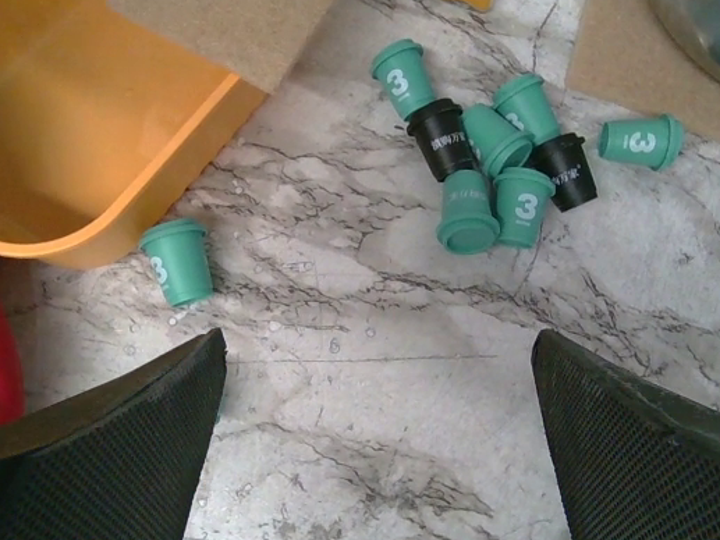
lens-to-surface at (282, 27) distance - 282 millimeters.
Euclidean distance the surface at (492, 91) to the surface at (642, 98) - 105 millimeters.
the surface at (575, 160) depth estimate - 323 millimeters.
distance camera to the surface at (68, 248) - 255 millimeters.
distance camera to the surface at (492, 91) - 370 millimeters.
